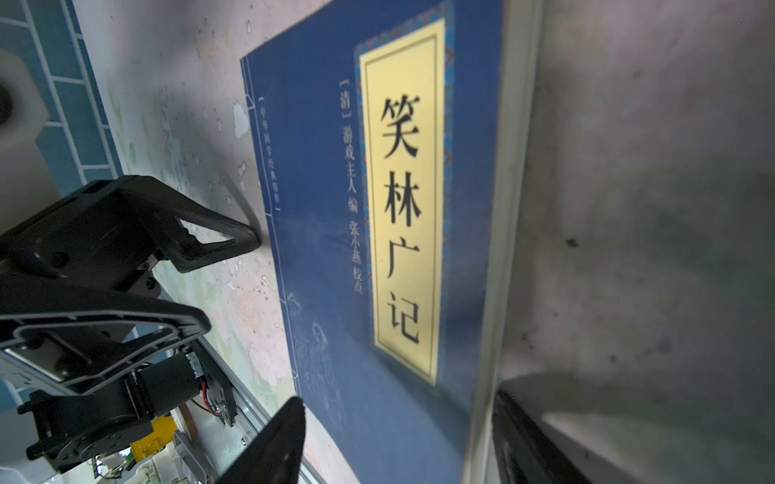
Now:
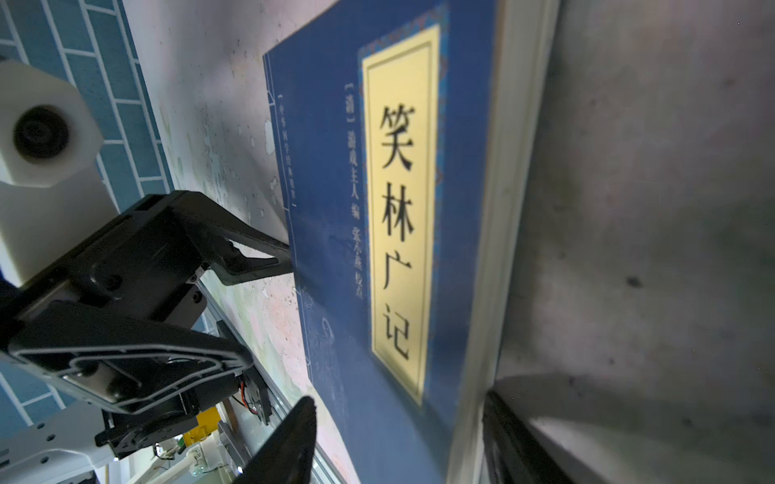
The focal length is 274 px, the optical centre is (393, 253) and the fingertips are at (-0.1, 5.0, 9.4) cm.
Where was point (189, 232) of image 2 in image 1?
[141, 216]
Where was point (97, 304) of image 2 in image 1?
[42, 277]
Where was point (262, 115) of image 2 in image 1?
[231, 97]
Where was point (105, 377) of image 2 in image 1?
[52, 354]
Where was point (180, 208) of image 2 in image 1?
[130, 190]
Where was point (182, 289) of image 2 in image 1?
[134, 275]
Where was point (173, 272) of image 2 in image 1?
[123, 256]
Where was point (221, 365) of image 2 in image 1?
[178, 332]
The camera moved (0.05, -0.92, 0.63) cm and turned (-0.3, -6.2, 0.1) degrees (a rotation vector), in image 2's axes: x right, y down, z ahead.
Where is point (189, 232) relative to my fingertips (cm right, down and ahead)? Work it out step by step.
Same point in image 1: (141, 216)
Lens distortion: small
Corrected for the turn = (141, 216) rotated by (0.3, 6.2, -0.1) degrees = (191, 218)
Parallax in y = 218 - 232 = -14 px
Pixels from centre = 218 - 253 = -35 px
Depth = (focal length * move down - pixels from centre * move ahead) / parallax = (274 * (-0.92) - (-35) * 0.63) / (-14) = (-252.08 - (-22.05)) / (-14) = -230.03 / (-14) = 16.4 cm
Right of the camera = (x - centre x) * depth / focal length = (189 - 393) * 16.4 / 274 = -12.2 cm
Down from the camera = (y - centre y) * depth / focal length = (232 - 253) * 16.4 / 274 = -1.3 cm
Offset = (right, down, depth) - fingertips = (-12.2, -1.3, 16.4) - (-0.1, 5.0, 9.4) = (-12.1, -6.3, 7.0) cm
Is that point where the fingertips would close? no
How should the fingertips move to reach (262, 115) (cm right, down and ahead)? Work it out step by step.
Same point in image 1: (231, 97)
Lens distortion: small, but non-square pixels can throw off triangulation
Depth by eye ~ 16.8 cm
Right of the camera ~ -8.1 cm
Down from the camera ~ -8.0 cm
Offset = (right, down, depth) - fingertips = (-8.1, -8.0, 16.8) - (-0.1, 5.0, 9.4) = (-8.0, -13.0, 7.4) cm
Is that point where the fingertips would close? no
